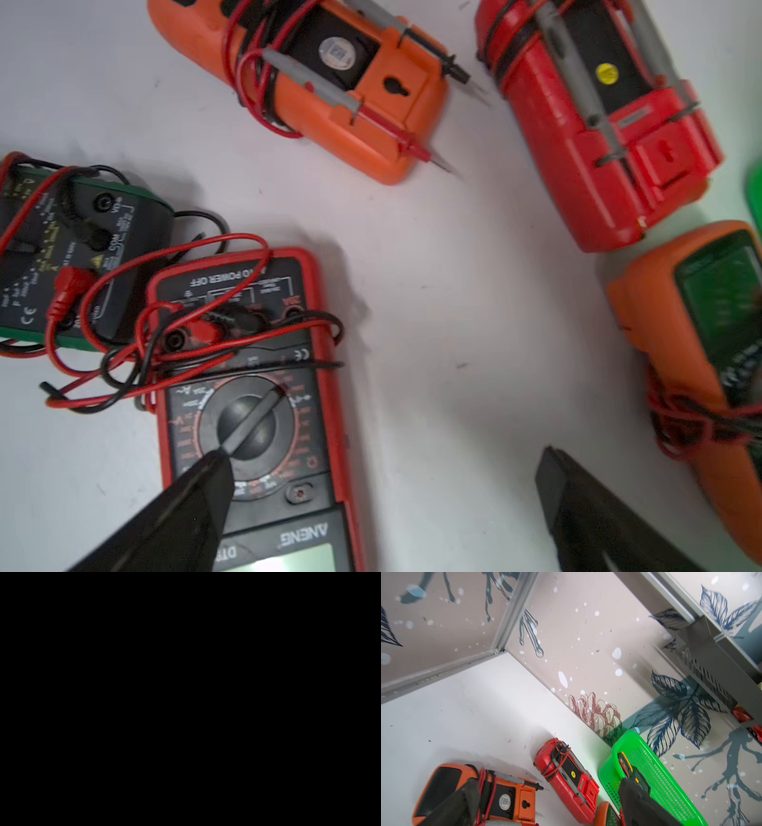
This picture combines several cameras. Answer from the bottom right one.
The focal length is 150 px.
Input: How far does the arm still need to advance before the fingertips are even with the face-down orange meter at (526, 803)? Use centimeters.
Output: 9.0 centimetres
Input: So is the face-down orange meter at (526, 803) left of the fingers, or right of them?
Output: left
